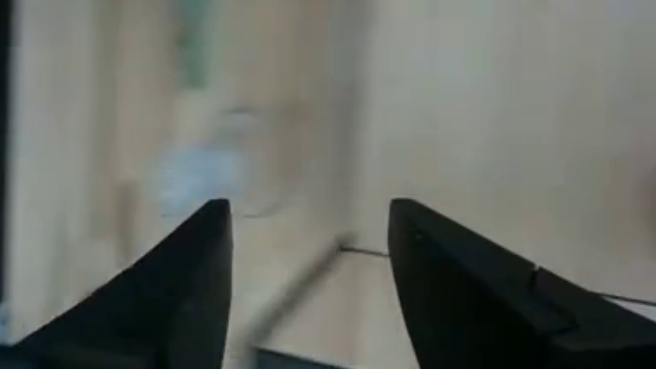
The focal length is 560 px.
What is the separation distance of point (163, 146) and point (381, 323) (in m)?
0.180

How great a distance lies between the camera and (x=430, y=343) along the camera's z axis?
0.304 feet

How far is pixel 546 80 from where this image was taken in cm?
27.0

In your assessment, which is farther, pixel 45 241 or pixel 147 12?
pixel 45 241

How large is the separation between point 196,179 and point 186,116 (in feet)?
0.137

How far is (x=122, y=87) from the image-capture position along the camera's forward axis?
0.372 m

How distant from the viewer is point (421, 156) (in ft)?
0.947

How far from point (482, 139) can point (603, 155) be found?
0.172ft

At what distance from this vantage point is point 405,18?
28.0 cm

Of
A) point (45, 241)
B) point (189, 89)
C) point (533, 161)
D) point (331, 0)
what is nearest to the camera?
point (533, 161)

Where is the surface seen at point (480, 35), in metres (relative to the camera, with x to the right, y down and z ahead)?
(0.072, -0.071, 0.273)

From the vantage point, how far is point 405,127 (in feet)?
0.944

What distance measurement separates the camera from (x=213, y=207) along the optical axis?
101 millimetres

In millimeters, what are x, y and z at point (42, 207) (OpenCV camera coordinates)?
(-213, 17, 403)

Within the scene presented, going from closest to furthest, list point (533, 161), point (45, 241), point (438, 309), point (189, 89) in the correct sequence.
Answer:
1. point (438, 309)
2. point (533, 161)
3. point (189, 89)
4. point (45, 241)

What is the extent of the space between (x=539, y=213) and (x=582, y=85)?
0.204 ft

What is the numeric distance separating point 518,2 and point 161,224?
25.7 centimetres

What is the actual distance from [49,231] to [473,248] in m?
0.391

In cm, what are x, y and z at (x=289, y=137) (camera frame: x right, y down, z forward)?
(-2.4, -2.9, 34.8)

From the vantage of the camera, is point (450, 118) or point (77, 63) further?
point (77, 63)

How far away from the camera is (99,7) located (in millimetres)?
367

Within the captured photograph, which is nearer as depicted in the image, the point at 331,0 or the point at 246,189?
the point at 331,0

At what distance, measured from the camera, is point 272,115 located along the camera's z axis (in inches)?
13.75
